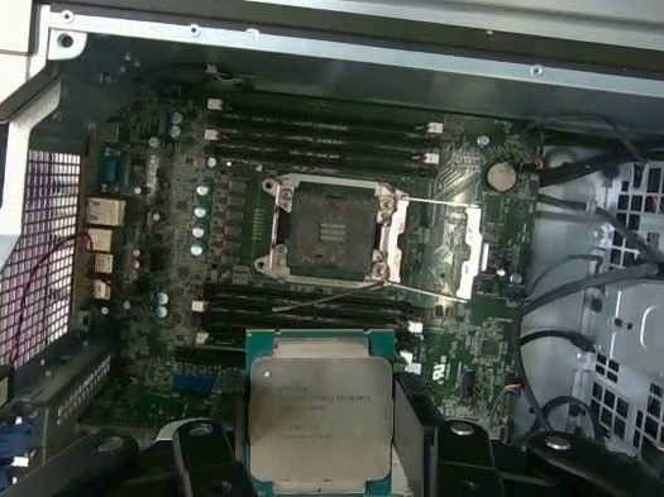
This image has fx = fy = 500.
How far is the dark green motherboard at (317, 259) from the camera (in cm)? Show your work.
Physical size ~ 29.4 cm
Endpoints: (113, 257), (528, 262)
Size in the image = sqrt((528 - 113)**2 + (262 - 257)**2) = 415 px
Distance from the camera = focal length * physical size / size in the image = 500 * 29.4 / 415 = 35.4 cm
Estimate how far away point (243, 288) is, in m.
0.35
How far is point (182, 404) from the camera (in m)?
0.32
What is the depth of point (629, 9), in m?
0.37
